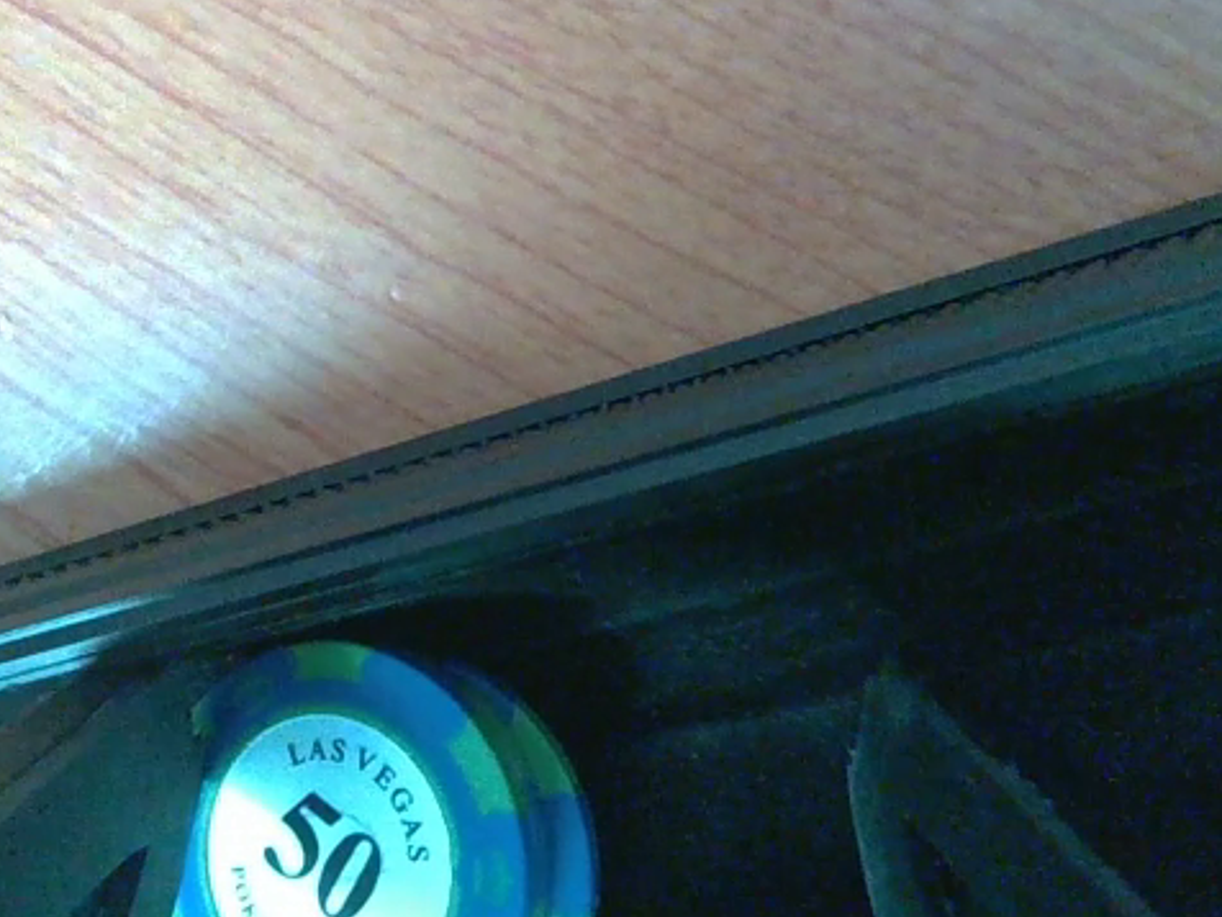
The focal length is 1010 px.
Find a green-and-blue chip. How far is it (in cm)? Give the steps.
Pixel: (376, 828)
Opposite edges: (201, 800), (522, 800)
Size in pixels = 522 − 201 = 321 px
Real size ≈ 3.0 cm
Depth = focal length × real size / size in pixels = 1010 × 3.0 / 321 = 9.4 cm
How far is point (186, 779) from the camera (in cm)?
9.4
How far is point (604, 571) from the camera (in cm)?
10.3
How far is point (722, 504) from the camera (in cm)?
10.0
